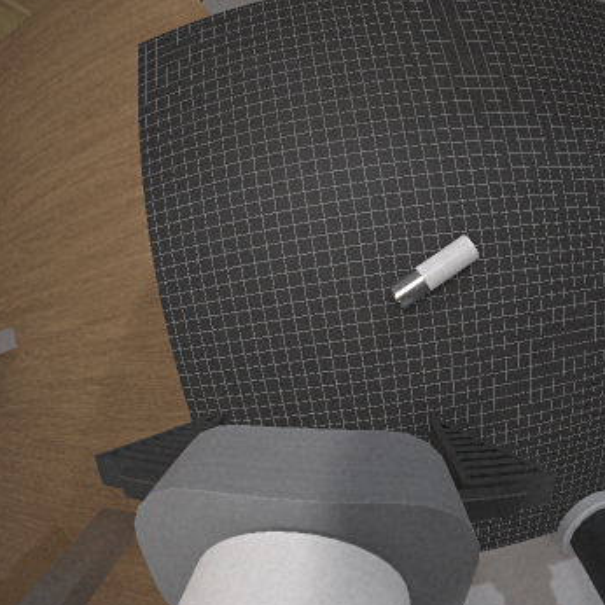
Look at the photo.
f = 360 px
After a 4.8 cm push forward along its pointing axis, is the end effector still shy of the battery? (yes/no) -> yes
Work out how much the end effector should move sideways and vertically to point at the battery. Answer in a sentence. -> The in-plane displacement between the gripper axis and the battery amounts to 7.1 cm right and 6.4 cm up.
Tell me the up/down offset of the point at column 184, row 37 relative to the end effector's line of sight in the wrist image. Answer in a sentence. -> On the wrist cam picture, the point at column 184, row 37 is away from where the fingers aim, vertically, by 29.1 cm up.
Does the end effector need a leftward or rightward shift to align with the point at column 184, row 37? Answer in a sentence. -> Compared with the jaws, the point at column 184, row 37 is off to the left.
